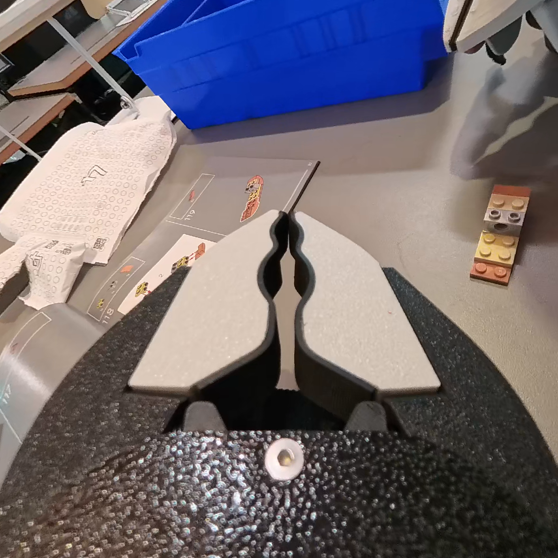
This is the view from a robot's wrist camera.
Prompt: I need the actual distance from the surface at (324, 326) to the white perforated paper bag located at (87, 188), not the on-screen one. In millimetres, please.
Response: around 359 millimeters

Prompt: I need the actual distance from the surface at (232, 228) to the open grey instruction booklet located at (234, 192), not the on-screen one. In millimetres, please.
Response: around 43 millimeters

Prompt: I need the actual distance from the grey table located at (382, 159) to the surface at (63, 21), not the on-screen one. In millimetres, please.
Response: around 2529 millimeters

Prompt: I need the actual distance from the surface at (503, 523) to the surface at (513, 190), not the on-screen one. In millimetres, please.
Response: around 160 millimeters

